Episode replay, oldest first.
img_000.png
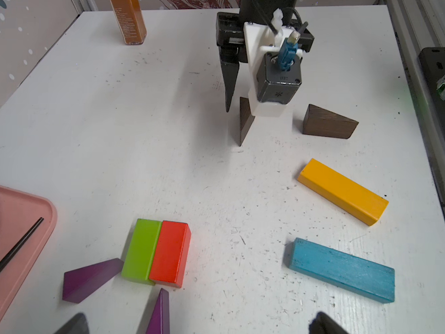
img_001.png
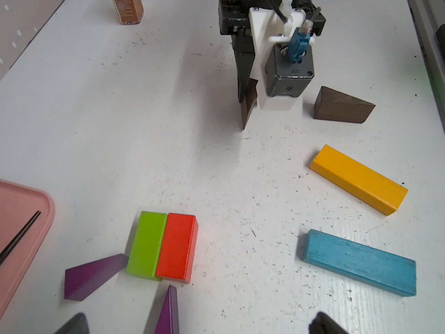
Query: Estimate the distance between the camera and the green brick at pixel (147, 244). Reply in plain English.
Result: 22.5 cm, roughly.
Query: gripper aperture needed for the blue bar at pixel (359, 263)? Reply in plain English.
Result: I'd put it at 3.2 cm.
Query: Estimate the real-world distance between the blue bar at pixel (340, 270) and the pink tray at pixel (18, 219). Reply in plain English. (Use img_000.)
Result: 39.7 cm or so.
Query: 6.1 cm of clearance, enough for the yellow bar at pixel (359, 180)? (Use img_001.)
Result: yes
